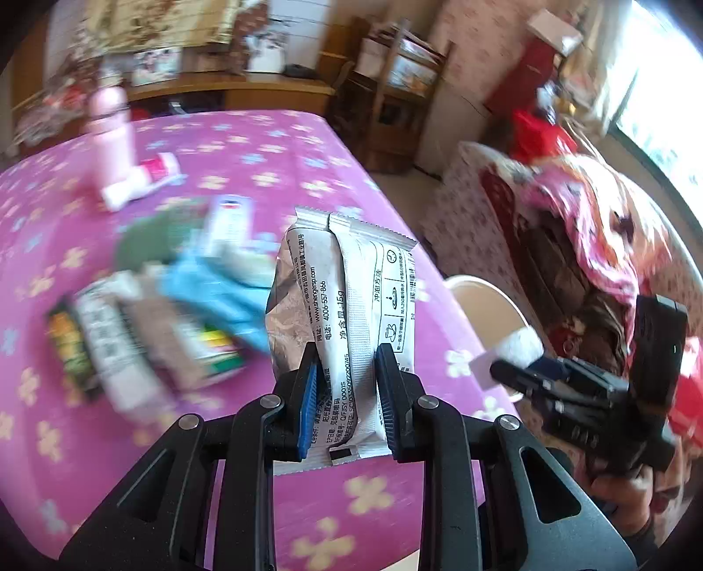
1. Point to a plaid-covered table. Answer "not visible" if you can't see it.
not visible
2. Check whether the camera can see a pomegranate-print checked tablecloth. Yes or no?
no
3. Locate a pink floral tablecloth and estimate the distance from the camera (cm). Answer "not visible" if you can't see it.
(x=246, y=145), 43.8 cm
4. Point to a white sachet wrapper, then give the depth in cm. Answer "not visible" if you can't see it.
(x=347, y=316), 11.1 cm
